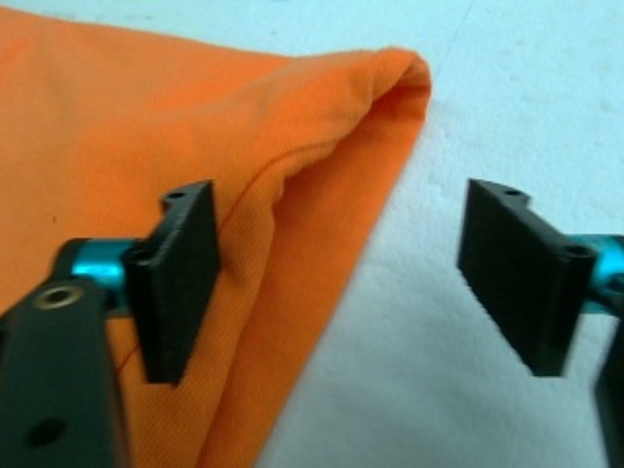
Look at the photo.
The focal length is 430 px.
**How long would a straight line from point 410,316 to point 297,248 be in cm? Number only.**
3.9

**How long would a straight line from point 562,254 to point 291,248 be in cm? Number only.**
7.5

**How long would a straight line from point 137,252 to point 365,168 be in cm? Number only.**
8.9

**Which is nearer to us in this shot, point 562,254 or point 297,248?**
point 562,254

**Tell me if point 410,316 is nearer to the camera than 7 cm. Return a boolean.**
False

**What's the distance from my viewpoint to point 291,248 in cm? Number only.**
12.9

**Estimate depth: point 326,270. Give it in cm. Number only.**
12.7

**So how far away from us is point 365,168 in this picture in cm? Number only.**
14.3

